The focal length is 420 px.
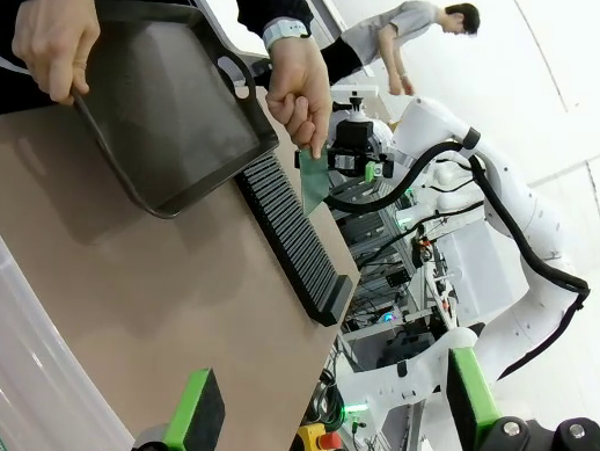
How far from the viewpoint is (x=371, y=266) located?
9.656 ft

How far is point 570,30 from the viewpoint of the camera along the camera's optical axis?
320.2 cm

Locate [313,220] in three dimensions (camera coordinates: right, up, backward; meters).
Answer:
(0.032, 0.011, -1.012)

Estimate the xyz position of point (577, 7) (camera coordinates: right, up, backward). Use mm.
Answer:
(2701, 2165, -3073)

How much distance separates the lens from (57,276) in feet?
1.245

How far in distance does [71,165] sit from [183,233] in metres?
0.197

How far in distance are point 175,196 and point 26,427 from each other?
0.315 metres

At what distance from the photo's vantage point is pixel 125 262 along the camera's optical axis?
47.3 cm

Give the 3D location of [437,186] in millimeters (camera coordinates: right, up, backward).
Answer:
(1040, 306, -3071)

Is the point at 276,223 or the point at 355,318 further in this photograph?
the point at 355,318

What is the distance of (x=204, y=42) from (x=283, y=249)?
15.97 inches

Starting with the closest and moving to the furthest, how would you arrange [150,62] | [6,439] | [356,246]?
[6,439]
[150,62]
[356,246]

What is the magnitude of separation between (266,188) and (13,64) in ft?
1.782

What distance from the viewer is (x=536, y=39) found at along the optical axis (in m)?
3.364

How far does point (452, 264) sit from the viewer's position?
8.661 feet

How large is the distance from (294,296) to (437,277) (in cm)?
206.5

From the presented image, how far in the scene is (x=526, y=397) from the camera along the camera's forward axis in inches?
123.21

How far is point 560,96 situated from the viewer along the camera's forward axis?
347.9 centimetres

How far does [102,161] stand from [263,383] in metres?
0.399

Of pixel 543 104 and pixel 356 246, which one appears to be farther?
pixel 543 104

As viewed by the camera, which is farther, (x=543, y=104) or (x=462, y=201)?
(x=543, y=104)

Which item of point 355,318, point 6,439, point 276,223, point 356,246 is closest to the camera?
point 6,439

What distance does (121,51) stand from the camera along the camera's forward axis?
0.480 metres
